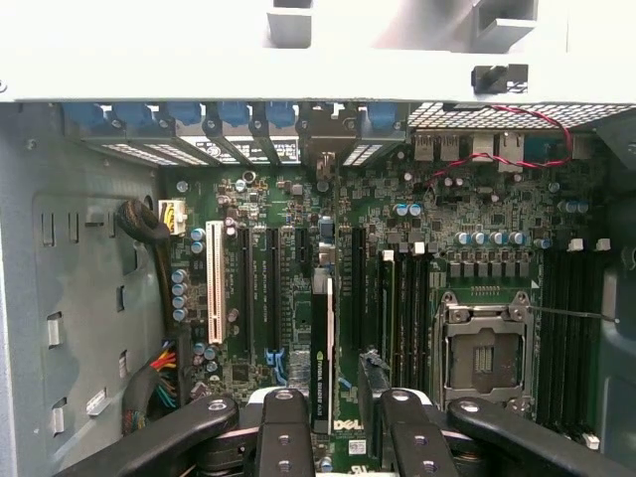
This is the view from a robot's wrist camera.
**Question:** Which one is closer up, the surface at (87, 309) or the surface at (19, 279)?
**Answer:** The surface at (19, 279).

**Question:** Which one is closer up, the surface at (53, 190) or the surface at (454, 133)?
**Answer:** The surface at (53, 190).

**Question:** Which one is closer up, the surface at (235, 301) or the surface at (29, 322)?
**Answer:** The surface at (29, 322).

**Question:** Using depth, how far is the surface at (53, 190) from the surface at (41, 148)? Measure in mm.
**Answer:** Approx. 18 millimeters.

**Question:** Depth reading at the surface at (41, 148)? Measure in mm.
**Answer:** Approx. 157 millimeters.

